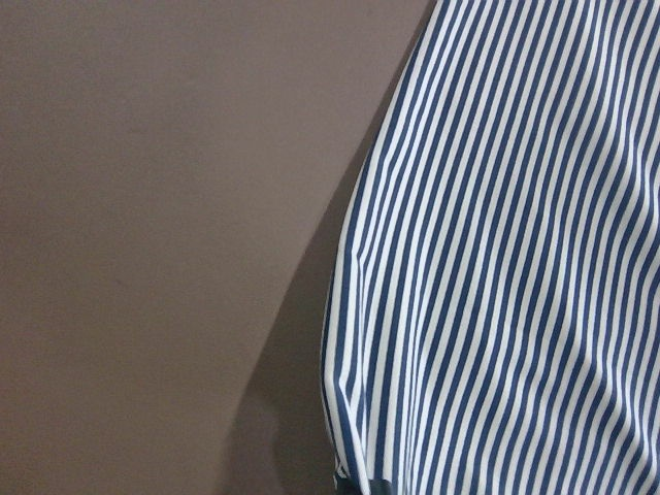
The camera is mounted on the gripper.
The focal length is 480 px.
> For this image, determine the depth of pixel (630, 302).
Around 8.9in
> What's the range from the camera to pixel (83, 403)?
Around 7.7in
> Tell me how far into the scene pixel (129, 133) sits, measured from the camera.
Around 8.3in
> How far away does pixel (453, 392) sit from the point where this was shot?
Around 8.2in
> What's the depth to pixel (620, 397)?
Around 8.5in
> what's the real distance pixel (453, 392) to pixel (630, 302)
Around 3.8in
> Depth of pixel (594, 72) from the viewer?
Around 9.2in
